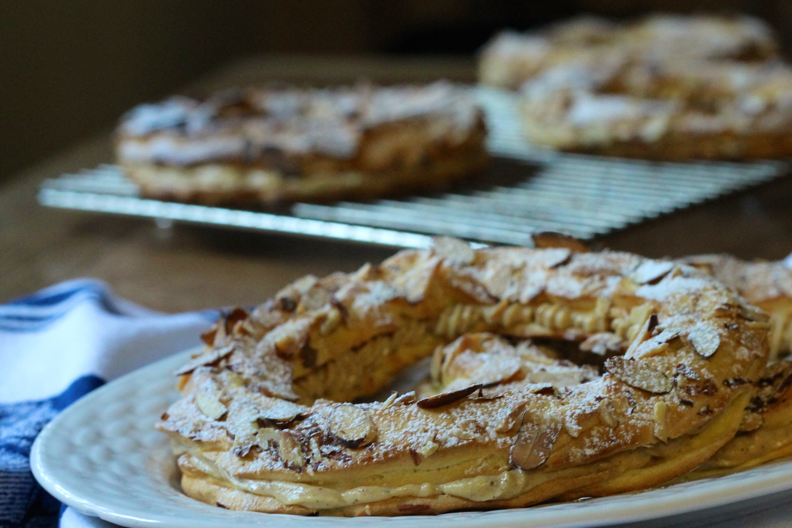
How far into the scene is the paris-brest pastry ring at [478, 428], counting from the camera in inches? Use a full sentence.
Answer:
The distance between the lens and the paris-brest pastry ring at [478, 428] is 16.7 in.
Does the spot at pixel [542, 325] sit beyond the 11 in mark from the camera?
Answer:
Yep
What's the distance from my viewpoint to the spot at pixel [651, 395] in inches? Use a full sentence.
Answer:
Relative to the camera, the spot at pixel [651, 395] sits at a depth of 17.1 in.
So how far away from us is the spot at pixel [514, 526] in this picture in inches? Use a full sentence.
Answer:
From the viewpoint of this photo, the spot at pixel [514, 526] is 15.9 in away.
